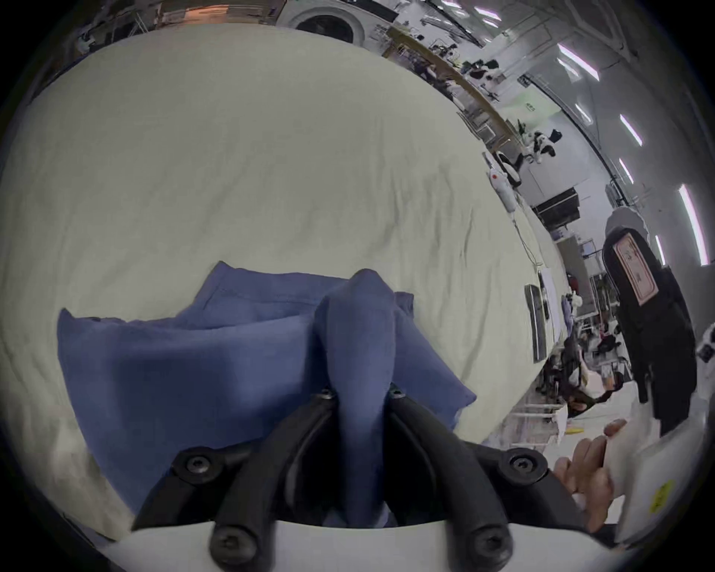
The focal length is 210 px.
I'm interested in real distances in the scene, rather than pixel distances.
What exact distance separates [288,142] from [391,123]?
209 millimetres

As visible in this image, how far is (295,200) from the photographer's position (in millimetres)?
155

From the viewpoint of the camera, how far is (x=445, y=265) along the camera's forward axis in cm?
22.8

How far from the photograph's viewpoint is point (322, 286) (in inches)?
5.80

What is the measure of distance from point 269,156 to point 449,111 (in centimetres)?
81.1

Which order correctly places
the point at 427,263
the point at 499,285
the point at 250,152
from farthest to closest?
the point at 499,285 > the point at 427,263 > the point at 250,152

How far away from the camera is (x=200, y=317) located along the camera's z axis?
0.100 m

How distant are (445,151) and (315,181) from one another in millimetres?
336

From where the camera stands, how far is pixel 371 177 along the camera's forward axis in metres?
0.207

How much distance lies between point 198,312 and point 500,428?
1923mm

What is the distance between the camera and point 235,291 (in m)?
0.117

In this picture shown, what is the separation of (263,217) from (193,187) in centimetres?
6.2

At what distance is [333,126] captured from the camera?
204 millimetres

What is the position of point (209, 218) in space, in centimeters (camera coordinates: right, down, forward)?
(-10.2, -4.6, 11.7)

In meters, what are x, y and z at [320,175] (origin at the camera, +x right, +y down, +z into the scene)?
(-0.034, -0.101, 0.174)

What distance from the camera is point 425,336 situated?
18.9 cm

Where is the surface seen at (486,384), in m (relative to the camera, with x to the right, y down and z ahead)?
(0.161, 0.123, 0.216)

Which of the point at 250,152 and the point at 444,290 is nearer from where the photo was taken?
the point at 250,152

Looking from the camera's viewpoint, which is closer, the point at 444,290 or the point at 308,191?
the point at 308,191

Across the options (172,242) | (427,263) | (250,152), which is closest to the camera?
(172,242)

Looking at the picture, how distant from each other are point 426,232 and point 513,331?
225 millimetres

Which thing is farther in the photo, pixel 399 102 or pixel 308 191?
pixel 399 102

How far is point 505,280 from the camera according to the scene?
30.4 cm
